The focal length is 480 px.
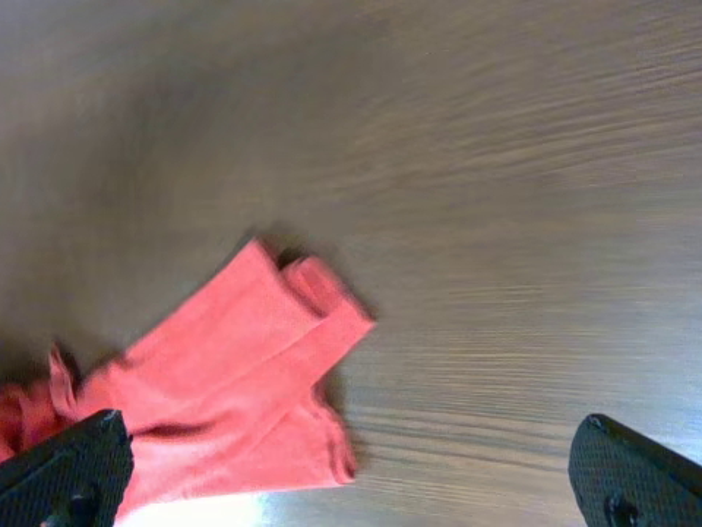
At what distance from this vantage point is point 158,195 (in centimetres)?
35.5

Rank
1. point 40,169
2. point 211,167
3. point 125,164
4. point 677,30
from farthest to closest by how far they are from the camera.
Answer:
1. point 40,169
2. point 125,164
3. point 211,167
4. point 677,30

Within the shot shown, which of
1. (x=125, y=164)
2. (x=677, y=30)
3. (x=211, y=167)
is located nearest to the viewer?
(x=677, y=30)

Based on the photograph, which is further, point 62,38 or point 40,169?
point 40,169

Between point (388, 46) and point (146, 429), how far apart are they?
34.6 cm

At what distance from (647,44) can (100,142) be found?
370 millimetres

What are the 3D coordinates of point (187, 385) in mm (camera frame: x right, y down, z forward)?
(-126, 95, 367)

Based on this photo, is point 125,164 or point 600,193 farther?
point 125,164

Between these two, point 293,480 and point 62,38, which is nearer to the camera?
point 293,480

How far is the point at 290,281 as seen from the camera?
315mm

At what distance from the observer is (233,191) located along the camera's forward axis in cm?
32.8

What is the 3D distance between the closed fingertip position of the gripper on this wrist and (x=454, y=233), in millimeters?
192

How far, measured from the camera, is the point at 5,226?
43.7 cm

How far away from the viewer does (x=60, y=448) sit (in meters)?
0.073

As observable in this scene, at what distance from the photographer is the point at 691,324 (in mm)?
228

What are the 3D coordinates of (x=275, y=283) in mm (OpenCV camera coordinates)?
(-51, 13, 320)

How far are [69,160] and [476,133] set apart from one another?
32.9 cm

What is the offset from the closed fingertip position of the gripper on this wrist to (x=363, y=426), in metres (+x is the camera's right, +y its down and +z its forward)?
(0.008, 0.072, 0.216)

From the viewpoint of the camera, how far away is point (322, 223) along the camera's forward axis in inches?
11.94

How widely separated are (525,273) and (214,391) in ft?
0.786

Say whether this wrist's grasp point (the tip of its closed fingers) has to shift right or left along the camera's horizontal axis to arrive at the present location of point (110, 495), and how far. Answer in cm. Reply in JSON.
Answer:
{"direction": "left", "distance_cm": 4.4}

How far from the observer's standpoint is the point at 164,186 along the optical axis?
35.2 cm

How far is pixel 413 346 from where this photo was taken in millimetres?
289

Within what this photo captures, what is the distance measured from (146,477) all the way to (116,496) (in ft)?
1.180

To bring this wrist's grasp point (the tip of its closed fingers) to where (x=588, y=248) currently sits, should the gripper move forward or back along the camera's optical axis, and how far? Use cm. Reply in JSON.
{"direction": "forward", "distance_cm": 14.7}

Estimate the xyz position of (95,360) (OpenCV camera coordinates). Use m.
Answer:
(-0.223, 0.085, 0.413)
